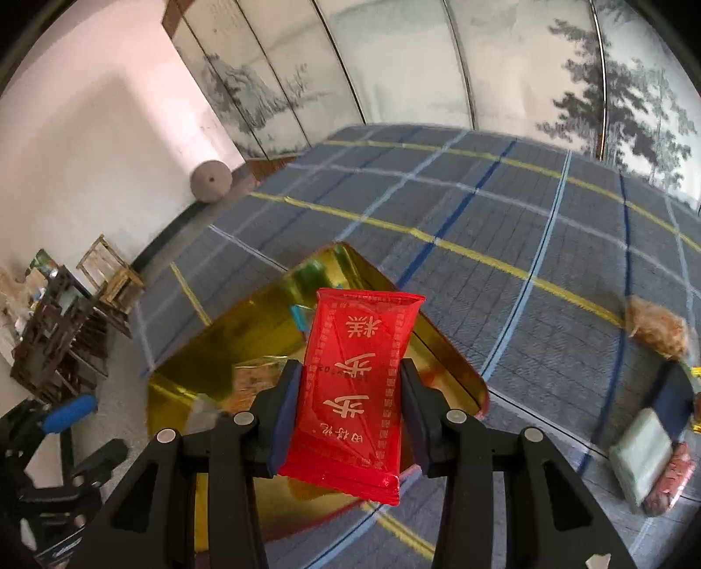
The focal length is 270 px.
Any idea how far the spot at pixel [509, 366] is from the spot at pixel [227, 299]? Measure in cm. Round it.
about 31 cm
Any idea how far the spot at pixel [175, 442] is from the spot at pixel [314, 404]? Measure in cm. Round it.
about 6 cm
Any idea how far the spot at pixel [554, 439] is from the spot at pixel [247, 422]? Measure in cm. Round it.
about 18 cm
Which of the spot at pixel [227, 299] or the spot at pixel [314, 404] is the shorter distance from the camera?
the spot at pixel [314, 404]
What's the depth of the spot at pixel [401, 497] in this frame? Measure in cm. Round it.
about 13 cm
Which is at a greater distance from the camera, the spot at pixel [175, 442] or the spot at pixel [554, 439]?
the spot at pixel [554, 439]
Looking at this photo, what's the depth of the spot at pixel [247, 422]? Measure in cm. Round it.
about 8 cm
